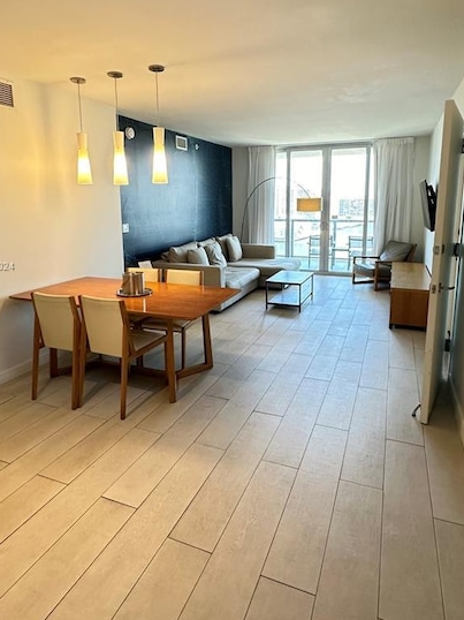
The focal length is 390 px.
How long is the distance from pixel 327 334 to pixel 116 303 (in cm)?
256

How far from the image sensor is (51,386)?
3.30m

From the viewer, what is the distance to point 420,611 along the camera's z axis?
1.57m

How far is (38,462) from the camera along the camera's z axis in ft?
7.83

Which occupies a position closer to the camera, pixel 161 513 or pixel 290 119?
pixel 161 513

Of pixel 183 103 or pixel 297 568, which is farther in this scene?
pixel 183 103

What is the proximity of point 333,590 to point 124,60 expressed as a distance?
327 centimetres

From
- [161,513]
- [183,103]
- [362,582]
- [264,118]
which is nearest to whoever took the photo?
[362,582]

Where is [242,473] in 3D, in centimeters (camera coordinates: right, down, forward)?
(6, 88, 229)

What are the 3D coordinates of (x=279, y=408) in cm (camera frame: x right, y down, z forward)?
(34, 68, 293)

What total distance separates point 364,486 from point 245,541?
71cm

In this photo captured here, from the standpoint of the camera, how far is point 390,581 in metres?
1.68

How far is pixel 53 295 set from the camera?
294 cm

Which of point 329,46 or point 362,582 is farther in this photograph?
point 329,46

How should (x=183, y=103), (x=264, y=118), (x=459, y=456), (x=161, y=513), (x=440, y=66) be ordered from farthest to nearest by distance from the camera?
(x=264, y=118) → (x=183, y=103) → (x=440, y=66) → (x=459, y=456) → (x=161, y=513)

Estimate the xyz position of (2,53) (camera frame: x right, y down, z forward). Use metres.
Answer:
(-1.58, -1.77, 2.51)

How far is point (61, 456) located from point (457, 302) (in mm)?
2938

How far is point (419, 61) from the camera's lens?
275 centimetres

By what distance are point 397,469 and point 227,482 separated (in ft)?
3.13

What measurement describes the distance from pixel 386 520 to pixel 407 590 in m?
0.34

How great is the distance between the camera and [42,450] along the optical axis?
2.50 metres

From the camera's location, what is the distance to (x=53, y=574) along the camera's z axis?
1733 millimetres

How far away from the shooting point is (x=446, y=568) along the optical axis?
174cm
